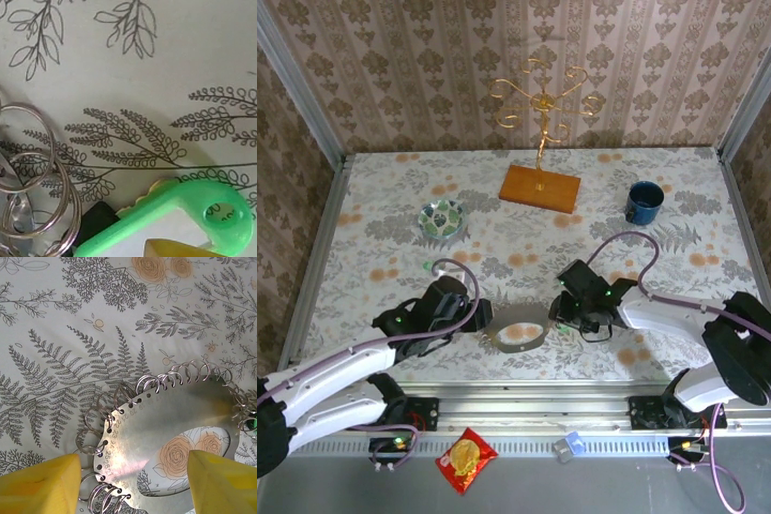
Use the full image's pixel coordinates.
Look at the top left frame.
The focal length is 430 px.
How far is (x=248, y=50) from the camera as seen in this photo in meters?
0.09

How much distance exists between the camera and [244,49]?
0.297 feet

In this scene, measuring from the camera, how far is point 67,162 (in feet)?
0.36

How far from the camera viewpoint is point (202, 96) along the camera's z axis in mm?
96

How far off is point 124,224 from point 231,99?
38mm

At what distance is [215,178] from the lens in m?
0.10

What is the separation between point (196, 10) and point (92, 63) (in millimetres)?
26

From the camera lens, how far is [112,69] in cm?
9.9

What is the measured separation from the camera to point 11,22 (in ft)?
0.33

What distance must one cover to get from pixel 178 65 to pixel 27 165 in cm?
5.0

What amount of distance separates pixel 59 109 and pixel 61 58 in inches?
0.52

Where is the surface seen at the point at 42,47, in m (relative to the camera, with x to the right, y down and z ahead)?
(-0.021, -0.020, 0.102)

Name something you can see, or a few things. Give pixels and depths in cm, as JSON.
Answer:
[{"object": "green-headed key", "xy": [131, 253], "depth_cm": 11.1}]

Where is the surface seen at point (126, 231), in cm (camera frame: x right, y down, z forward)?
(-0.1, 2.4, 10.5)

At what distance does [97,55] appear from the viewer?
0.325 ft
